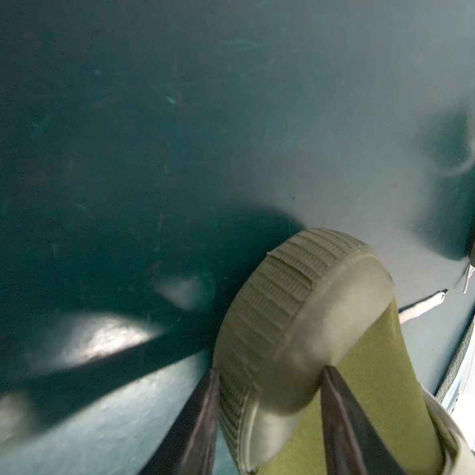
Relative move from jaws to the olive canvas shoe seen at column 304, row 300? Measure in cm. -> 1.0 centimeters right, then 3.5 centimeters up, then 0.2 centimeters forward
